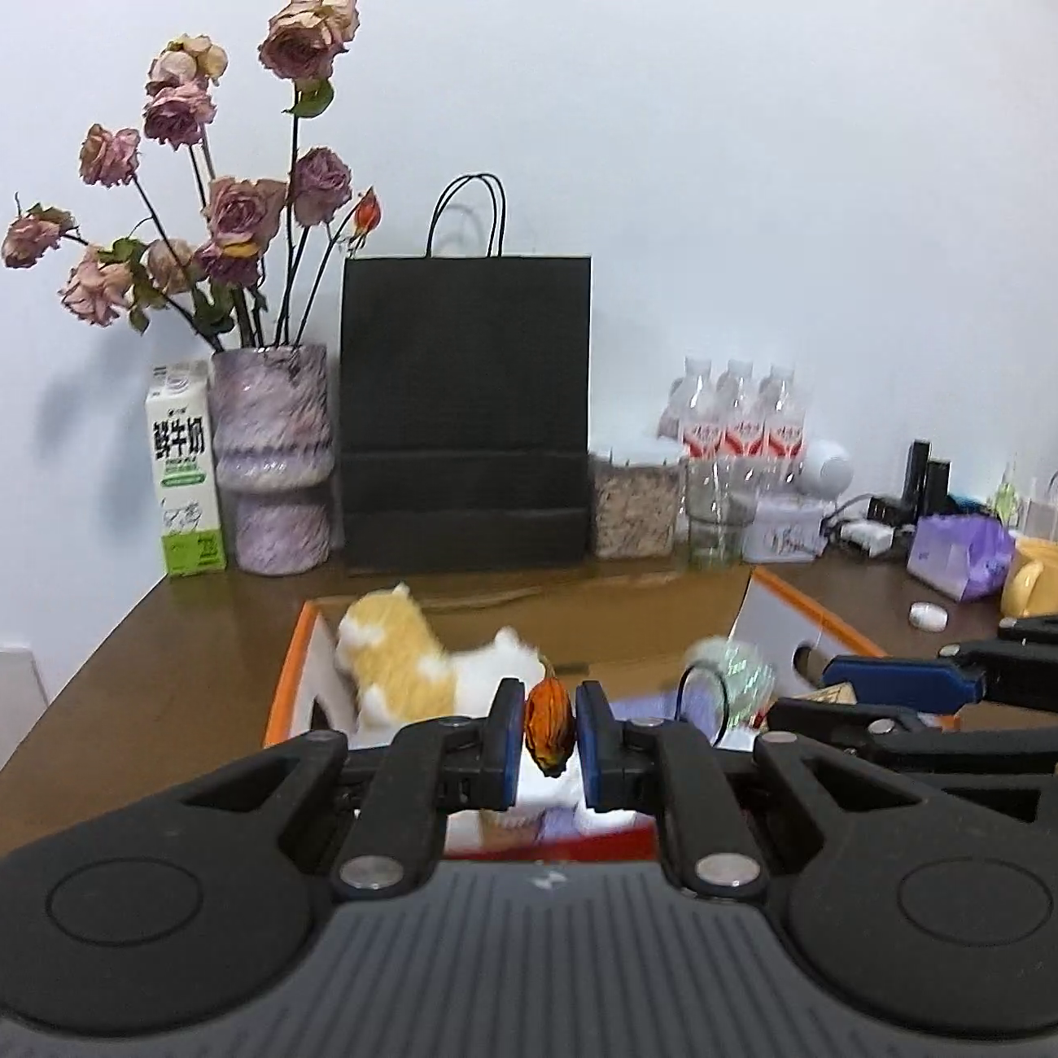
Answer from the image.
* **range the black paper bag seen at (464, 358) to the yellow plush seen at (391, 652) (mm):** 349
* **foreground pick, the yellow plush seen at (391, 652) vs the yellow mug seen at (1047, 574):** yellow plush
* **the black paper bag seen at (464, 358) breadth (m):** 0.25
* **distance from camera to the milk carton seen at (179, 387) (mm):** 549
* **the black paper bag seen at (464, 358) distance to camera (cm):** 58
